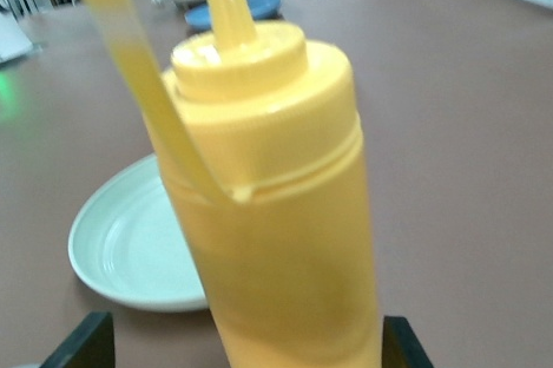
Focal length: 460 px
distance, fingertips to the ribbed plastic bottle at (262, 94): 9.2 centimeters
